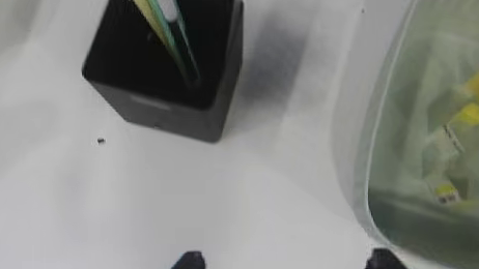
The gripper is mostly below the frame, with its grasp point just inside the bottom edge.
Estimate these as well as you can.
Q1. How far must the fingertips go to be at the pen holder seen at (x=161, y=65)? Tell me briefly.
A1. 7.9 inches in a straight line.

